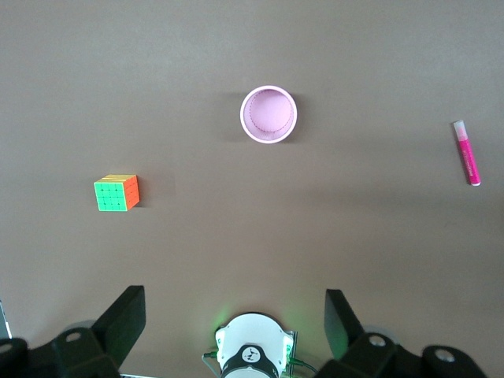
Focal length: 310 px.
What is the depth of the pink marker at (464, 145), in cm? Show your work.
Actual size ~ 13.0 cm
Endpoints: (457, 120), (476, 185)
Size in pixels = sqrt((476 - 457)**2 + (185 - 120)**2) = 68 px
Depth = focal length * actual size / size in pixels = 310 * 13.0 / 68 = 59.3 cm
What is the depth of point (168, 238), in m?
0.674
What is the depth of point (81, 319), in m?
0.767
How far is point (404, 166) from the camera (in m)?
0.587
